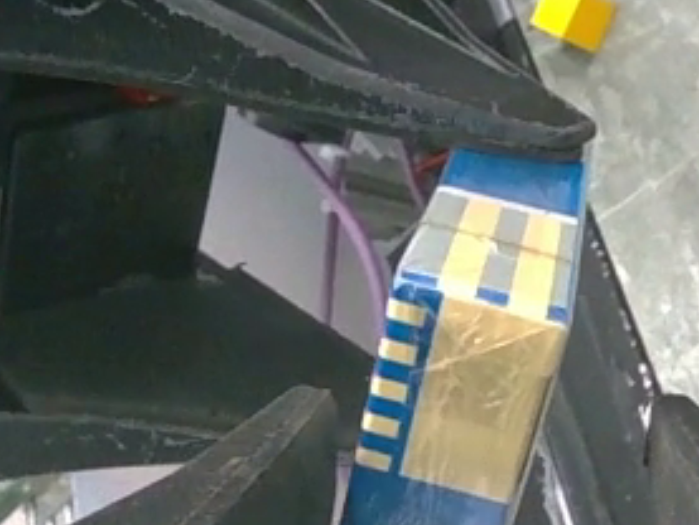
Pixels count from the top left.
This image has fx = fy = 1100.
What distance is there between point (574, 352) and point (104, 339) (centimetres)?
31.4 cm.

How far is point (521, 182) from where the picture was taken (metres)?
0.160 m.

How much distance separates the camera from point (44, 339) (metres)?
0.216 m.

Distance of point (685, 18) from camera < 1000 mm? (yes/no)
Yes.

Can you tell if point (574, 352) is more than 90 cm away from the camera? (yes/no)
No.

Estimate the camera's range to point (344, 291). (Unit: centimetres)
63.5 cm.

